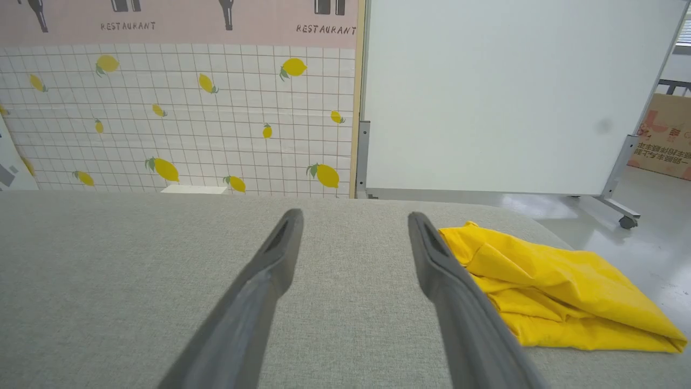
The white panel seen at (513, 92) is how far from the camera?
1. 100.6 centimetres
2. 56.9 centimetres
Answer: 1
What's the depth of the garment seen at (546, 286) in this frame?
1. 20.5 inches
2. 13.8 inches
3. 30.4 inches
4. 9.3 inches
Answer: 4
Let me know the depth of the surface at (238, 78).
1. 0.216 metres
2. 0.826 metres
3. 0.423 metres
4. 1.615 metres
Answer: 2
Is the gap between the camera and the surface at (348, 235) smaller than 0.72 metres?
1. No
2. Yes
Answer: 2
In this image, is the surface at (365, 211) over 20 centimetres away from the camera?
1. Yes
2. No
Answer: 1
